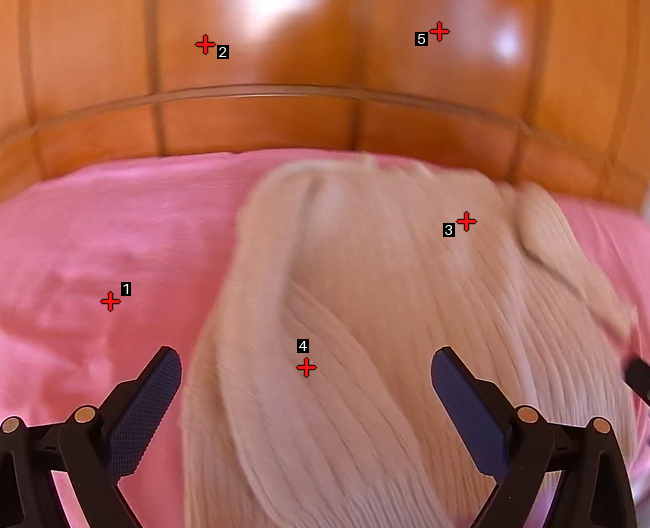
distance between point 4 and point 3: 29 cm
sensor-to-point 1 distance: 24 cm
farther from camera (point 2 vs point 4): Point 2
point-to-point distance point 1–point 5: 63 cm
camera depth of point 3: 37 cm
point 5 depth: 40 cm
